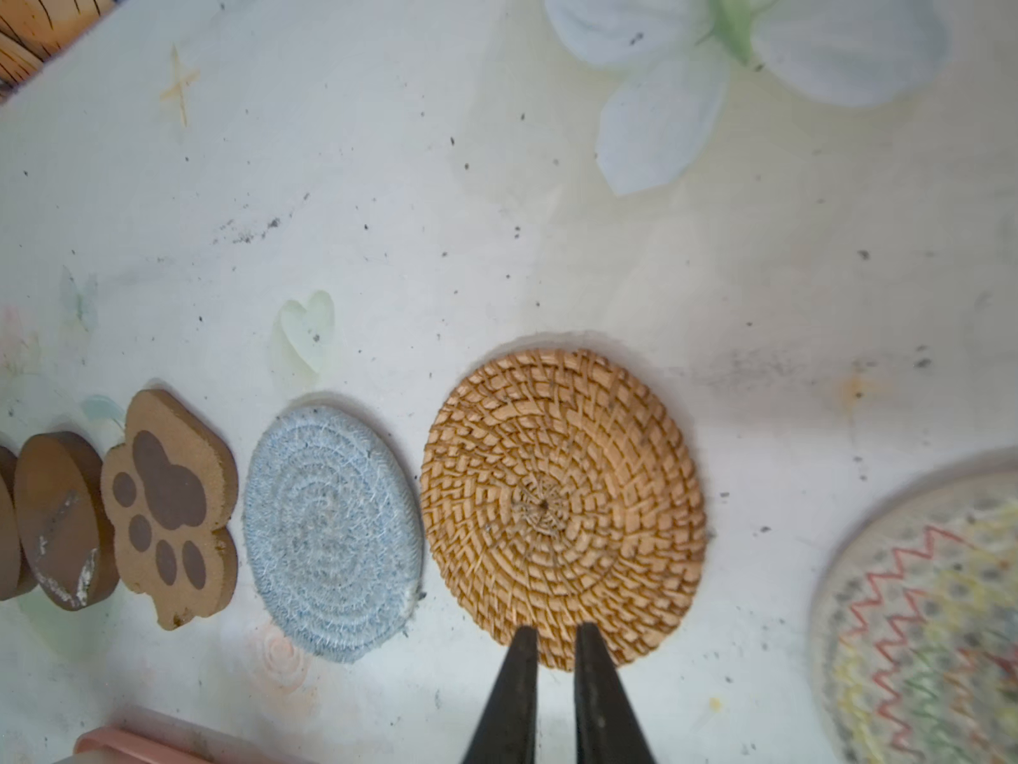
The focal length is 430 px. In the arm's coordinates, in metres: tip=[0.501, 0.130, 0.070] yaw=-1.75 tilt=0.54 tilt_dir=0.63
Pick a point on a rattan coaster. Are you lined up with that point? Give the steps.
Rattan coaster: pixel (564, 518)
Where the gripper would land: (611, 552)
Gap right in the picture: about -0.018 m
Gap up in the picture: about 0.008 m
Picture right, in the arm's axes = (cos(yaw), sin(yaw)) = (cos(-1.75), sin(-1.75)) = (-0.178, -0.984)
Picture up, in the arm's axes = (-sin(yaw), cos(yaw)) = (0.984, -0.178)
Move = gap right * picture right + gap up * picture up = -0.018 * (-0.178, -0.984) + 0.008 * (0.984, -0.178) = (0.011, 0.016) m
New position = tip + move = (0.501, 0.130) + (0.011, 0.016) = (0.512, 0.146) m
Length of the move = sqrt(0.011^2 + 0.016^2) = 0.019 m
Lined up (within 0.02 m)? 0.019 < 0.02, so yes
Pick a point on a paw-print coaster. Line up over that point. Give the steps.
Paw-print coaster: pixel (170, 473)
Where the gripper would land: (611, 552)
Gap right in the picture: about -0.244 m
Gap up in the picture: about 0.004 m
Picture right, in the arm's axes = (cos(yaw), sin(yaw)) = (cos(-1.75), sin(-1.75)) = (-0.178, -0.984)
Picture up, in the arm's axes = (-sin(yaw), cos(yaw)) = (0.984, -0.178)
Move = gap right * picture right + gap up * picture up = -0.244 * (-0.178, -0.984) + 0.004 * (0.984, -0.178) = (0.047, 0.239) m
New position = tip + move = (0.501, 0.130) + (0.047, 0.239) = (0.548, 0.369) m
Length of the move = sqrt(0.047^2 + 0.239^2) = 0.244 m
Lined up to begin with (within 0.02 m)? 0.244 >= 0.02, so no
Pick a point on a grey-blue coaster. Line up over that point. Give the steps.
Grey-blue coaster: pixel (331, 507)
Where the gripper would land: (611, 552)
Gap right in the picture: about -0.126 m
Gap up in the picture: about 0.000 m
Picture right, in the arm's axes = (cos(yaw), sin(yaw)) = (cos(-1.75), sin(-1.75)) = (-0.178, -0.984)
Picture up, in the arm's axes = (-sin(yaw), cos(yaw)) = (0.984, -0.178)
Move = gap right * picture right + gap up * picture up = -0.126 * (-0.178, -0.984) + 0.000 * (0.984, -0.178) = (0.022, 0.124) m
New position = tip + move = (0.501, 0.130) + (0.022, 0.124) = (0.523, 0.254) m
Length of the move = sqrt(0.022^2 + 0.124^2) = 0.126 m
Lined up to begin with (within 0.02 m)? 0.126 >= 0.02, so no
